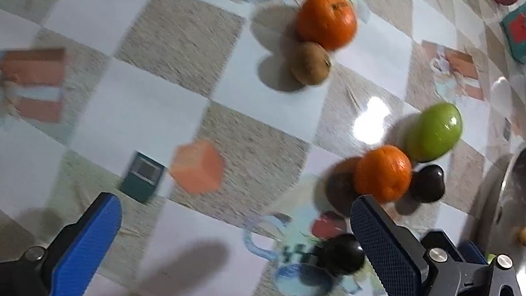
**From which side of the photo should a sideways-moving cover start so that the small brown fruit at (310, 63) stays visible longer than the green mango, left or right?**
Right

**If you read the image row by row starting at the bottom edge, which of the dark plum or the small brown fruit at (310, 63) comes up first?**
The dark plum

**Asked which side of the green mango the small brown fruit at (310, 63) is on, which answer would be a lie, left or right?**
Right

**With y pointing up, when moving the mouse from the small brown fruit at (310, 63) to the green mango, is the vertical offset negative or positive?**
Negative

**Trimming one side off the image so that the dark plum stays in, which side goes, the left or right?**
Left

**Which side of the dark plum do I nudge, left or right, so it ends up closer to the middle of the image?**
Right

